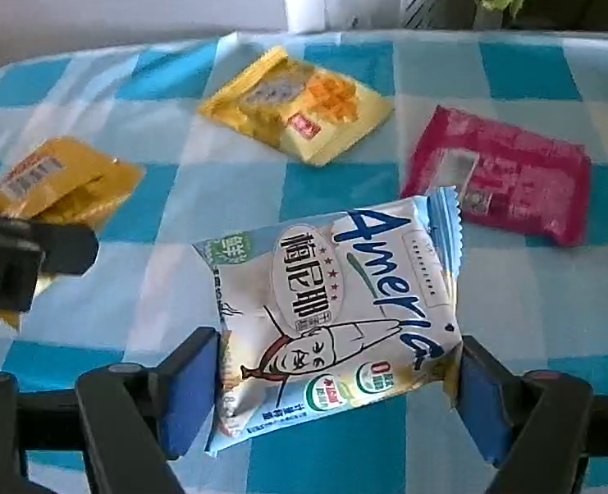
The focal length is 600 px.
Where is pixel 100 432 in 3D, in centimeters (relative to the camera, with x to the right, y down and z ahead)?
(-2.7, 2.5, 7.6)

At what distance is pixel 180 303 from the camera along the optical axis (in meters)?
0.256

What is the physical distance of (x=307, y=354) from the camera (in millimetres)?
133

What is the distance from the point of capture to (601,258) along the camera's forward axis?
0.820 ft

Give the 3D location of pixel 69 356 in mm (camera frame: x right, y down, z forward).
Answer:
(-99, 48, 244)

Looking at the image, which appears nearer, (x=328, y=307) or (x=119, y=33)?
(x=328, y=307)

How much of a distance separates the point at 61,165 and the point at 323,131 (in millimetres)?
130

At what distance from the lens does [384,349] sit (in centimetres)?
13.1

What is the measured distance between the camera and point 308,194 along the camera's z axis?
29.0cm

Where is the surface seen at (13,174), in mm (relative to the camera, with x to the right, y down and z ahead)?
(-125, -28, 240)

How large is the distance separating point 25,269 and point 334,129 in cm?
18.8

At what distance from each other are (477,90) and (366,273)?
0.750 ft

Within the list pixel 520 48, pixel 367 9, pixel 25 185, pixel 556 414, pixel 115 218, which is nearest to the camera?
pixel 556 414

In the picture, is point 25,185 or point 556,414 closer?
point 556,414

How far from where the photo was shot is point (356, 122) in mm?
308

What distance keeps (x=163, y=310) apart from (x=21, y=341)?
0.068 metres

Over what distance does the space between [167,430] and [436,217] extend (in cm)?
8.7

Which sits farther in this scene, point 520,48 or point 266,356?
point 520,48

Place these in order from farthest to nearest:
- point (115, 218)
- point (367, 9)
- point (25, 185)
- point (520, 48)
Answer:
point (367, 9)
point (520, 48)
point (115, 218)
point (25, 185)

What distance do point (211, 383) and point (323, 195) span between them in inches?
6.86

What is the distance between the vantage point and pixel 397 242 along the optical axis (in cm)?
14.8

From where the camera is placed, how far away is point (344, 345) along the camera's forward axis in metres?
0.133

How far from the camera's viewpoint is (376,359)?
0.427ft
